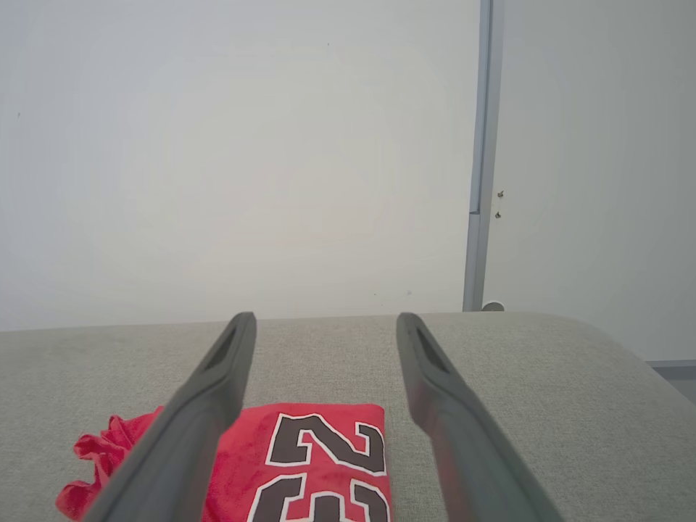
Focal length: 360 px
Figure out whether the spot at pixel (114,78) or the spot at pixel (605,380) is nearer the camera. Reply in plain English. Answer: Between the spot at pixel (114,78) and the spot at pixel (605,380), the nearer to the camera turns out to be the spot at pixel (605,380).
Camera-to-spot at pixel (381,59) range? In centimetres, please. Reply in plain English. Answer: In camera coordinates, the spot at pixel (381,59) has a depth of 55.1 centimeters.
What is the Euclidean distance between the spot at pixel (114,78) and the spot at pixel (605,380)? In centimetres, please. Reply in plain English. Answer: The spot at pixel (114,78) and the spot at pixel (605,380) are 76.3 centimeters apart.
Need depth of the spot at pixel (139,460) from the camera. In centimetres, please. Reply in plain English. Answer: From where the picture was taken, the spot at pixel (139,460) is about 6.1 centimeters away.
How far is the spot at pixel (210,177) from where the picture was taken? In centimetres, please. Reply in plain English. Answer: The spot at pixel (210,177) appears at a camera distance of 60.6 centimeters.
Would you say the spot at pixel (88,479) lies more than 46 centimeters from where the camera is? Yes or no? Answer: no
Estimate the distance from the camera to the spot at pixel (462,246). In centimetres, please. Reply in plain English. Answer: In camera coordinates, the spot at pixel (462,246) has a depth of 65.6 centimeters.
